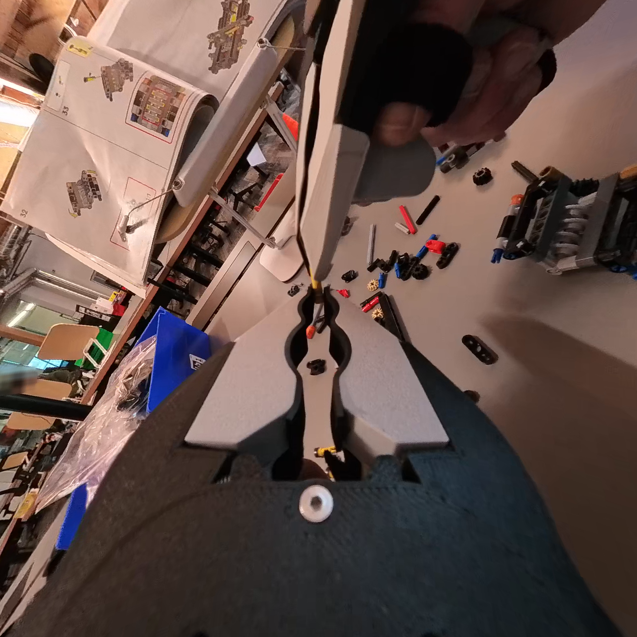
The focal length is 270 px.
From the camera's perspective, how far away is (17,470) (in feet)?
14.232

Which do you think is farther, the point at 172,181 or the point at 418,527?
the point at 172,181

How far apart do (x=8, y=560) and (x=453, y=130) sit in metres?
4.854

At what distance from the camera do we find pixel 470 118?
129 mm

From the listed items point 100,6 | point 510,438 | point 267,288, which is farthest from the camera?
point 100,6

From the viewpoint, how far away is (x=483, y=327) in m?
0.178

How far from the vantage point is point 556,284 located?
0.159m

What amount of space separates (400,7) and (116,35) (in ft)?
1.533

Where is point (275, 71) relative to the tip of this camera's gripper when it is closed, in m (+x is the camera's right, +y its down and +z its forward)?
(-0.052, -0.288, 0.177)

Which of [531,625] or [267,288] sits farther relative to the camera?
[267,288]

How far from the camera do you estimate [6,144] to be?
3.980m

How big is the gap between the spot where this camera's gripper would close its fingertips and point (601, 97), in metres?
0.245

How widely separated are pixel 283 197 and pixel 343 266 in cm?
35.4

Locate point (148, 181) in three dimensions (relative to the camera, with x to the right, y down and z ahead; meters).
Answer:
(-0.195, -0.157, 0.307)

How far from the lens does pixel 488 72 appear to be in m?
0.113

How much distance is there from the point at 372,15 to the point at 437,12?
0.029 meters

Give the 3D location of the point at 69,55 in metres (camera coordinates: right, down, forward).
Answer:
(-0.287, -0.303, 0.308)

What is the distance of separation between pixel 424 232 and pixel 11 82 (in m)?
5.475

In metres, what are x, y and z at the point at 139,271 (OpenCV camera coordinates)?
(-0.222, -0.058, 0.332)

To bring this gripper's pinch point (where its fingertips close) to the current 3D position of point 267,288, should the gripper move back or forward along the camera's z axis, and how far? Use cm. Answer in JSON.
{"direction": "forward", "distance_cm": 29.7}

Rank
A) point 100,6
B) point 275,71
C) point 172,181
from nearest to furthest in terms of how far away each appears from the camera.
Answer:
point 172,181 → point 275,71 → point 100,6

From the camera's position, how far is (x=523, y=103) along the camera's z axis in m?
0.130

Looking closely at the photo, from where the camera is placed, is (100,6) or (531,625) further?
(100,6)

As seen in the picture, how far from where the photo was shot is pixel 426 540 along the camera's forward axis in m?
0.045

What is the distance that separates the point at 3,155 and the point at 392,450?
273.91 inches

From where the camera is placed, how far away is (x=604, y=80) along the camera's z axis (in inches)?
7.50

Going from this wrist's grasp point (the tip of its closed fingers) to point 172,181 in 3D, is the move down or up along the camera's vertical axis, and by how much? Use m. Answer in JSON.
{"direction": "up", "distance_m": 0.139}
